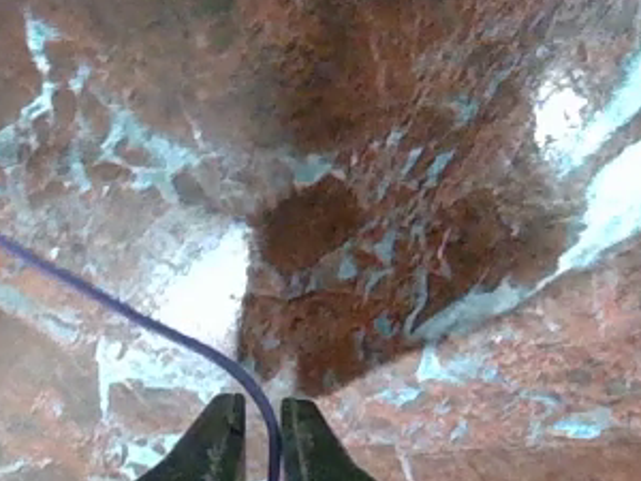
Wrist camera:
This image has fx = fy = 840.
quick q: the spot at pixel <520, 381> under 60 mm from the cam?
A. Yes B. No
B. No

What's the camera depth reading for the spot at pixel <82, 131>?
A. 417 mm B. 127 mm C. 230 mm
B. 127 mm

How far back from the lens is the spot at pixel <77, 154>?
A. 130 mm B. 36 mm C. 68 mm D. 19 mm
A. 130 mm

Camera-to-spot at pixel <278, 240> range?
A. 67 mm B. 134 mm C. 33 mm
B. 134 mm

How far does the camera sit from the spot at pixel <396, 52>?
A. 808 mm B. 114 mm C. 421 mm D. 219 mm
B. 114 mm

